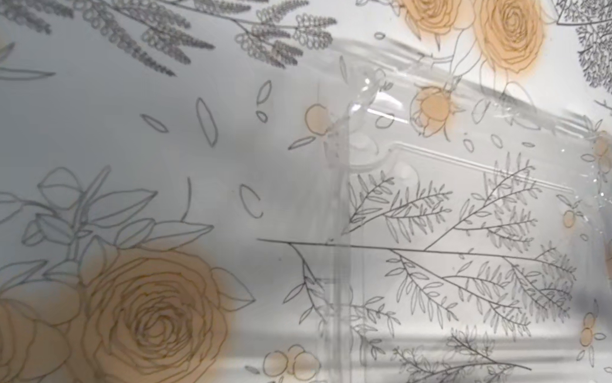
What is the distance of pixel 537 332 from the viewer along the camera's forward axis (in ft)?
0.544

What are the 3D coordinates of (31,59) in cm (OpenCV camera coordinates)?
(-6.6, -2.9, 11.0)

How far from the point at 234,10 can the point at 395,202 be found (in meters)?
0.077

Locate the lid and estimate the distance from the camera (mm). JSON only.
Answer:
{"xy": [456, 267], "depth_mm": 152}

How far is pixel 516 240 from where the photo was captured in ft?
0.535

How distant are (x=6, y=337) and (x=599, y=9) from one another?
25.8 cm

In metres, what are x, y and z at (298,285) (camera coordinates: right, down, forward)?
(-0.002, 0.030, 0.130)

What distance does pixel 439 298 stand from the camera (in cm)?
14.8

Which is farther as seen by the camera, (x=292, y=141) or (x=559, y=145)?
(x=559, y=145)

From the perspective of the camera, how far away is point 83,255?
0.111 metres

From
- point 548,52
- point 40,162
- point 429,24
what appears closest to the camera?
point 40,162

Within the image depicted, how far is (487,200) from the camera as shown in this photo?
158mm

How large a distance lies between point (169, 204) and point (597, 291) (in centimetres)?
20.1

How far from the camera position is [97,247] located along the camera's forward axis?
0.112 meters

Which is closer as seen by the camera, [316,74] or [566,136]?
[316,74]

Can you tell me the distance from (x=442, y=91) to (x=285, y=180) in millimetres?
71

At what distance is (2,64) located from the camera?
4.27 inches

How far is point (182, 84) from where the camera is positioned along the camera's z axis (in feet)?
0.399
